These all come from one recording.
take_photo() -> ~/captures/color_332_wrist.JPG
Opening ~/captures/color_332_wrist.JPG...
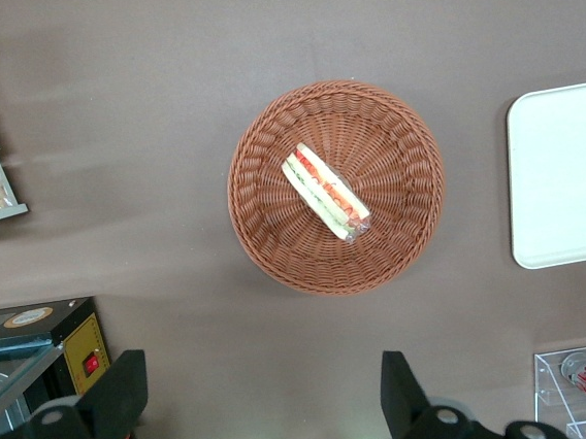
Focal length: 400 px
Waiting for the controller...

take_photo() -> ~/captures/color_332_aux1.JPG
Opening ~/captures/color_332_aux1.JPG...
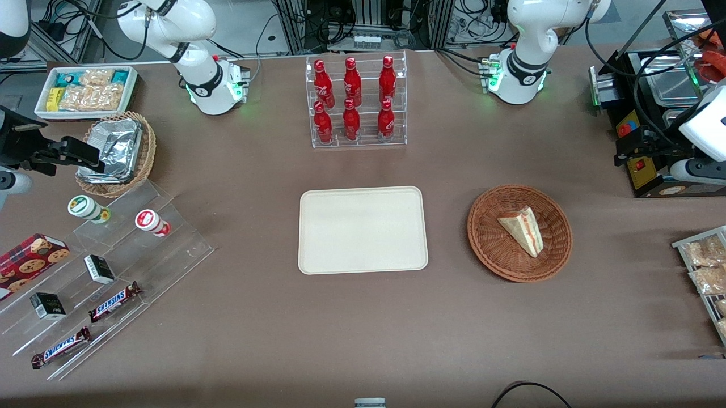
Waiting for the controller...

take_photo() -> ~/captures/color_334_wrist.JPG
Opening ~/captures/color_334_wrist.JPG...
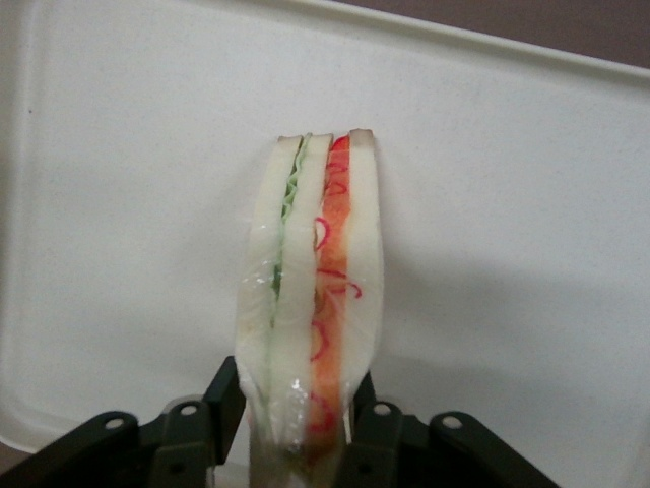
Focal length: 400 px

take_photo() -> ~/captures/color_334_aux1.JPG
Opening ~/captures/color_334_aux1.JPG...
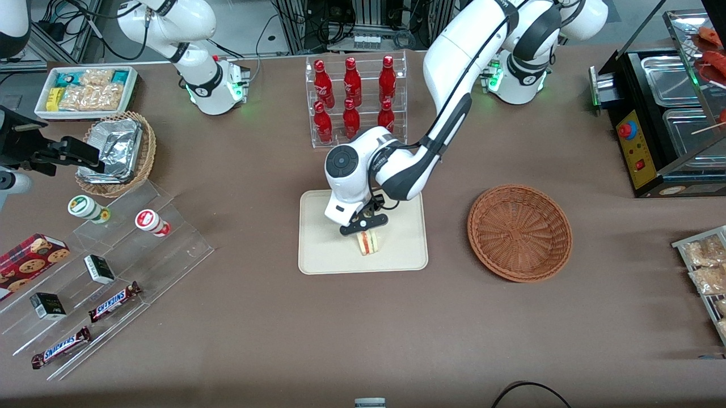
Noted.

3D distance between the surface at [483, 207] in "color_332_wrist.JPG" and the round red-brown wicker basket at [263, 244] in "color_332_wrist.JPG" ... 0.337m
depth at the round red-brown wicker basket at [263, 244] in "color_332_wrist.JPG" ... 0.578m
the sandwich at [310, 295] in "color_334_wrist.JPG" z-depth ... 0.130m
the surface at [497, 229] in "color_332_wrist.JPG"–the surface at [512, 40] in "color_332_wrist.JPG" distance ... 0.270m
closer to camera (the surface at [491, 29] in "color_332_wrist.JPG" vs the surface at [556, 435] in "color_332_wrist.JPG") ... The surface at [556, 435] in "color_332_wrist.JPG"
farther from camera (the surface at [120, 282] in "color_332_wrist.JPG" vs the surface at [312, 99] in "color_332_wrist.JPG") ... The surface at [120, 282] in "color_332_wrist.JPG"
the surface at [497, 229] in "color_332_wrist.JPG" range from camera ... 0.612m
